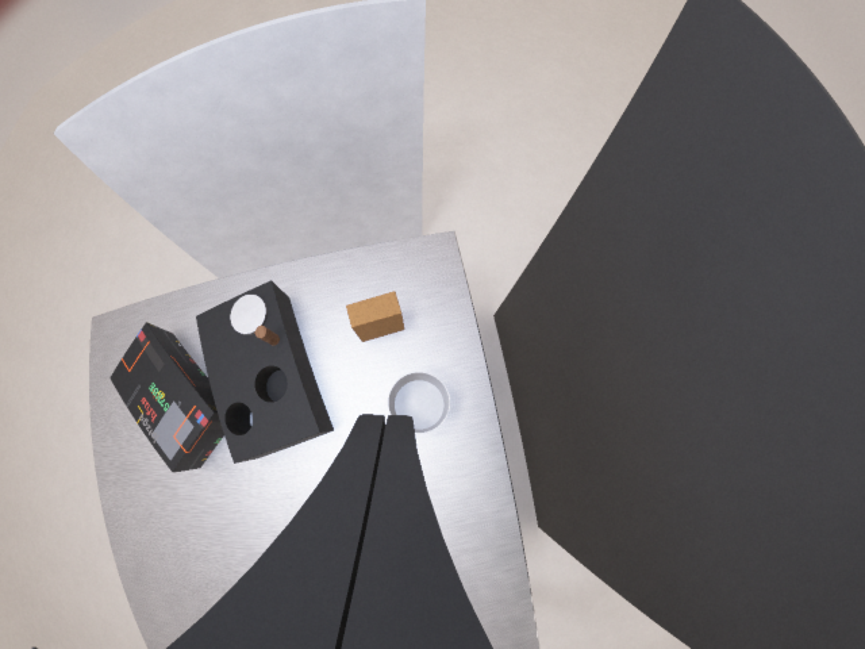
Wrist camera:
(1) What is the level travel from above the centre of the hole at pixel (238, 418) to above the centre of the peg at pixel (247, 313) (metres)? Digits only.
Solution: 0.137
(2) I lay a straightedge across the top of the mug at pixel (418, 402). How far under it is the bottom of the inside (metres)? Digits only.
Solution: 0.074
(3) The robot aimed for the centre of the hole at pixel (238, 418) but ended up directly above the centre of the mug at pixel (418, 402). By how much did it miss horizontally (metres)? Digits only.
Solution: 0.233
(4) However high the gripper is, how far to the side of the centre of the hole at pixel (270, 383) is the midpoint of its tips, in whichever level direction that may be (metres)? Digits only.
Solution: 0.183
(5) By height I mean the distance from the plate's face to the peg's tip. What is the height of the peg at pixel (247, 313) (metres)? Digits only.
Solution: 0.007
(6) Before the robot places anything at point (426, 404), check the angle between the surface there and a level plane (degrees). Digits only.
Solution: 0
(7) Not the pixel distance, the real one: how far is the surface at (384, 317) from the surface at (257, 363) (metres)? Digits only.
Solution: 0.176
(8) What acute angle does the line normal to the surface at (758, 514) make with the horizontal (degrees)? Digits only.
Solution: 0
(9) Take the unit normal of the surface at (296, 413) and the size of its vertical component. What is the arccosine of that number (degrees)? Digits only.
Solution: 0
